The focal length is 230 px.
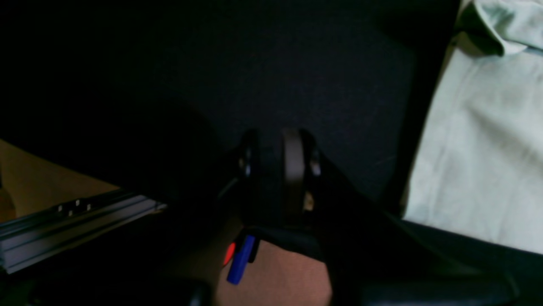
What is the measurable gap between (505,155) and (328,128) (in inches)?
4.82

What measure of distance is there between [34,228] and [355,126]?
528 millimetres

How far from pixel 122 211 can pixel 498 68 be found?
2.053 feet

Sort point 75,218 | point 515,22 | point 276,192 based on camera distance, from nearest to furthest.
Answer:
point 515,22 < point 276,192 < point 75,218

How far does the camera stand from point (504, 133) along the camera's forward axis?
0.155m

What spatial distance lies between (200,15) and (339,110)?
0.169 m

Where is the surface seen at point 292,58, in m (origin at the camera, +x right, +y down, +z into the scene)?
(0.015, -0.085, 0.203)

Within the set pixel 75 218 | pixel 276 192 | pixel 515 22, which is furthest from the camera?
pixel 75 218

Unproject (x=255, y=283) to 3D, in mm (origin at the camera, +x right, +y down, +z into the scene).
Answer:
(-102, 635, 1141)

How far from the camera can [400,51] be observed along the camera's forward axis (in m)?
0.173

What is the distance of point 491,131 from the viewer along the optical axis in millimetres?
158

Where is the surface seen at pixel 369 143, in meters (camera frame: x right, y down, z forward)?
(0.077, -0.010, 0.189)

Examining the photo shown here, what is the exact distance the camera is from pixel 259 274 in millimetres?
1127

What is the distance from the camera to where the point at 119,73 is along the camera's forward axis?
27.4 cm

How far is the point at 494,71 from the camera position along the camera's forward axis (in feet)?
0.502

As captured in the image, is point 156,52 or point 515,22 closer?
point 515,22

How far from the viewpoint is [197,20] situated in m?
0.232

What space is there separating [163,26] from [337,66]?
0.192 m

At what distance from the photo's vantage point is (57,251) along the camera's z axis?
0.396 metres

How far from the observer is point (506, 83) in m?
0.152

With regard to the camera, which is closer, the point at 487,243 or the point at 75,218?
the point at 487,243

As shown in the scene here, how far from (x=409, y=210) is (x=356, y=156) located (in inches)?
2.23

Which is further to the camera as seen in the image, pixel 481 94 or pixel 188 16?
pixel 188 16
